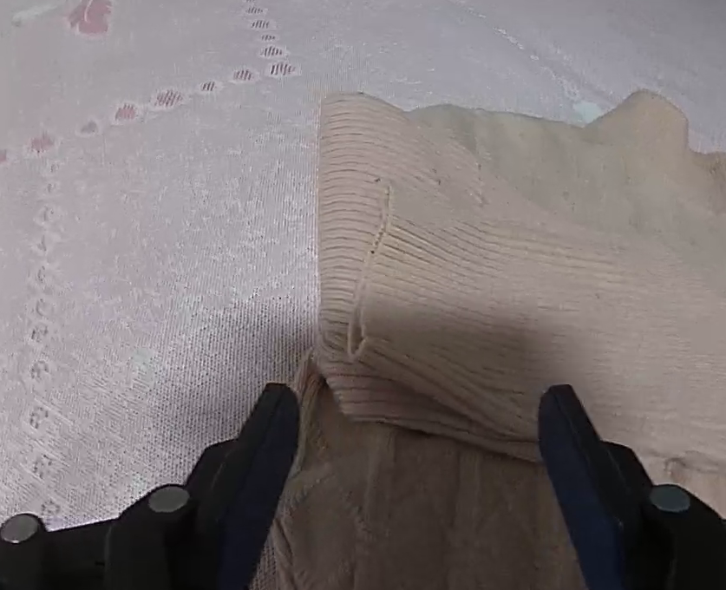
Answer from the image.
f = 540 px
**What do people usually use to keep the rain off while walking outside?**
An umbrella

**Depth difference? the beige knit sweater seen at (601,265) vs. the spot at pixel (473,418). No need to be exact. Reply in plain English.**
3 centimeters, approximately.

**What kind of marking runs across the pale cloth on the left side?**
It has curving lines of small oval shapes, some of them pinkish.

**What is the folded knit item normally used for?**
Wearing to keep warm

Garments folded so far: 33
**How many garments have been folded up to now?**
So far, 33 garments have been folded.

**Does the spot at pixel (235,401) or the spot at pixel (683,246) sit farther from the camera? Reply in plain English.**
The spot at pixel (683,246).

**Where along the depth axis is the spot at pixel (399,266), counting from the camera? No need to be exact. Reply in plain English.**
Around 17 centimeters.

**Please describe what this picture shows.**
A folded beige knit garment lies on a pale patterned cloth, with two dark gripper fingers reaching in from the bottom of the view.

